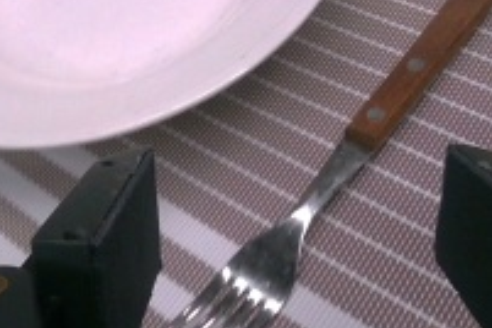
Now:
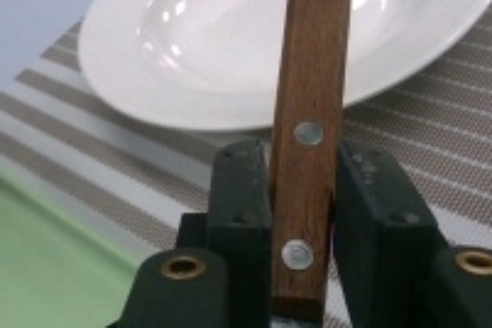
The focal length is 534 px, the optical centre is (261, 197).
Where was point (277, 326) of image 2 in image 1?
on the gripper
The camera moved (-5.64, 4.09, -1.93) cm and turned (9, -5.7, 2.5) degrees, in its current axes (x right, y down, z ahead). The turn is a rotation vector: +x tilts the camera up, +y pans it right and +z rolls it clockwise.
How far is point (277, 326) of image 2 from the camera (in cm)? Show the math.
In image 1: it moves with the camera, so can't triangulate
Depth by eye ≈ 8.9 cm
